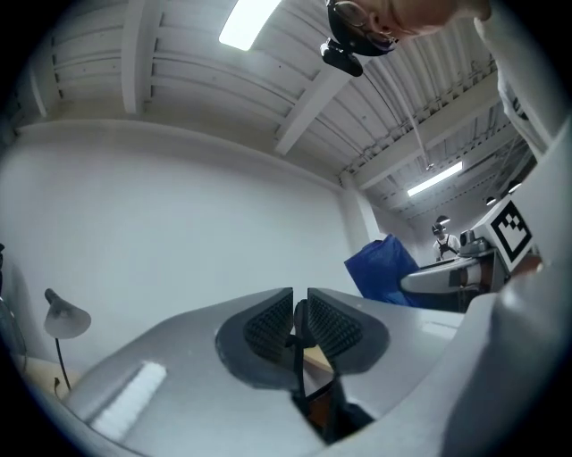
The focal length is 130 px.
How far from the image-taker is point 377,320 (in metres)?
0.055

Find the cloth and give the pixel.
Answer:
(380, 267)

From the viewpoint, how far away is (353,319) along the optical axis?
0.060 metres

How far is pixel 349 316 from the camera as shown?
0.062m
